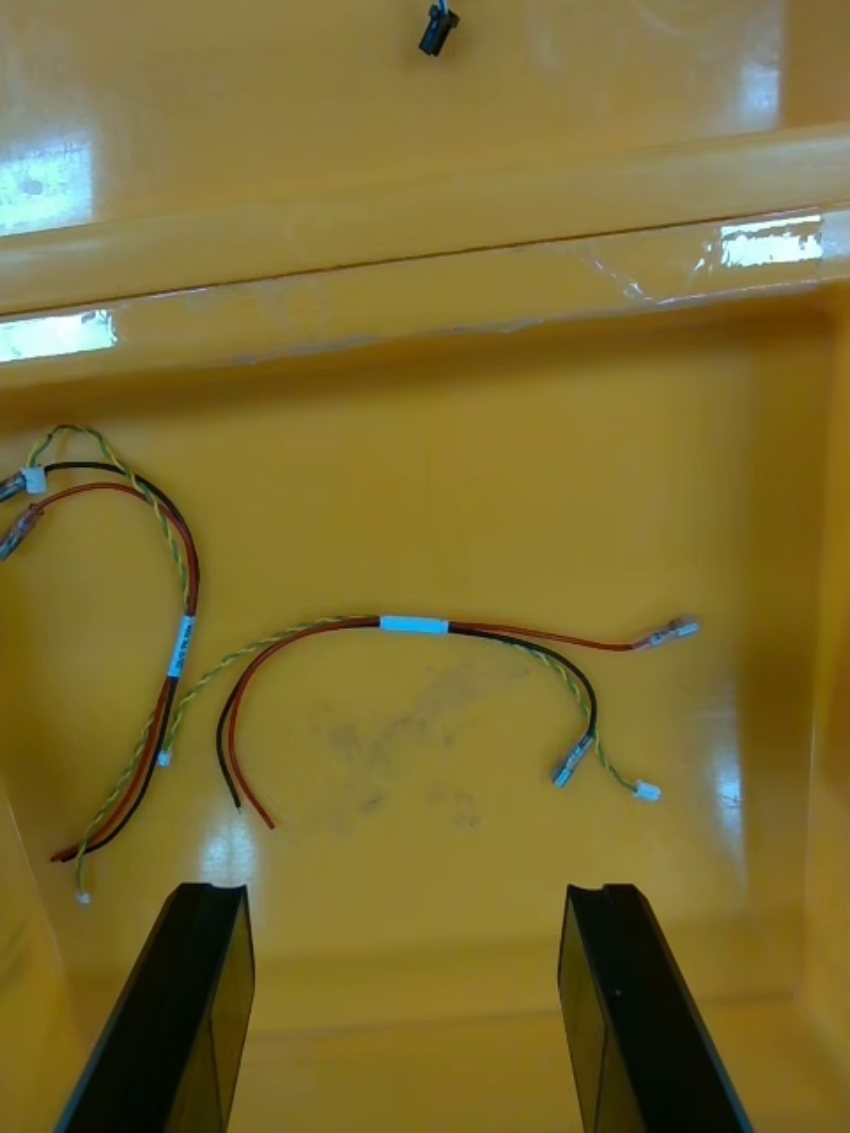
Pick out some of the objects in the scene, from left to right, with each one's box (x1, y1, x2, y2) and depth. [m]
- yellow plastic bin: [0, 0, 850, 1133], 0.151 m
- wire harness: [0, 425, 200, 903], 0.258 m
- wire harness: [168, 614, 699, 829], 0.241 m
- black connector: [420, 4, 460, 57], 0.181 m

